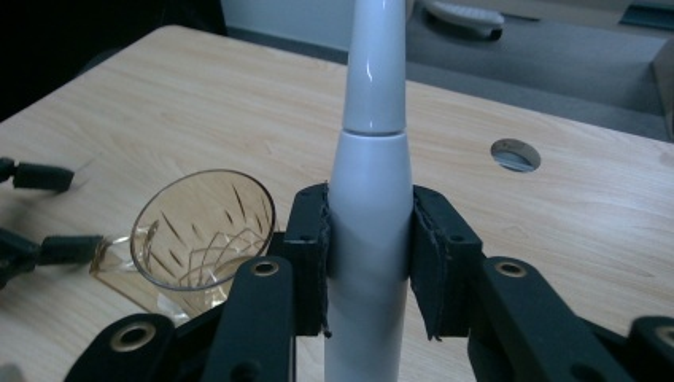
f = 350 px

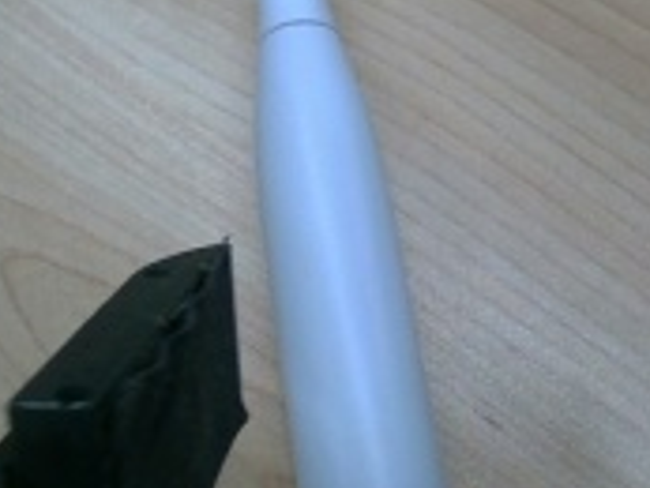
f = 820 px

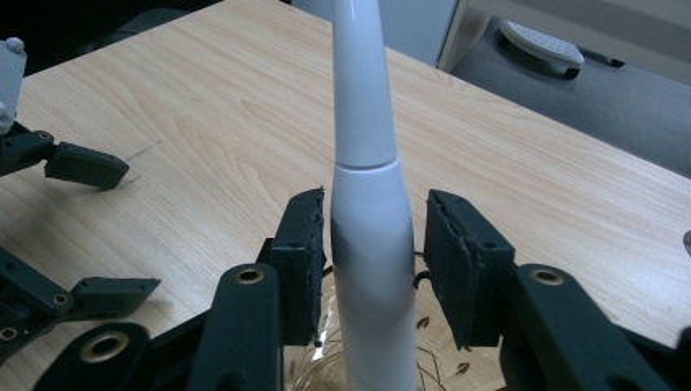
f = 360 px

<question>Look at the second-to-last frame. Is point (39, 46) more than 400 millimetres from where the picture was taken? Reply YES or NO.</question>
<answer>NO.</answer>
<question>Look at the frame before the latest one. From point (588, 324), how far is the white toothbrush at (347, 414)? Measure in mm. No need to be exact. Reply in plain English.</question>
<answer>Measured in 3D, the distance from point (588, 324) to the white toothbrush at (347, 414) is 54 millimetres.</answer>
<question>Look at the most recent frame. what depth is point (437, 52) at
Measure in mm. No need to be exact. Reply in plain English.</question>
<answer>The camera is separated from point (437, 52) by 1266 millimetres.</answer>
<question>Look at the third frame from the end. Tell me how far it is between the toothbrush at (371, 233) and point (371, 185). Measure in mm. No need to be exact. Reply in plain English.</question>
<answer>The vector from the toothbrush at (371, 233) to point (371, 185) has a length of 12 millimetres.</answer>
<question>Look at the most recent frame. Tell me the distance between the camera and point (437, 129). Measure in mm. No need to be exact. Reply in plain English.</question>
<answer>The image puts point (437, 129) at a depth of 322 millimetres.</answer>
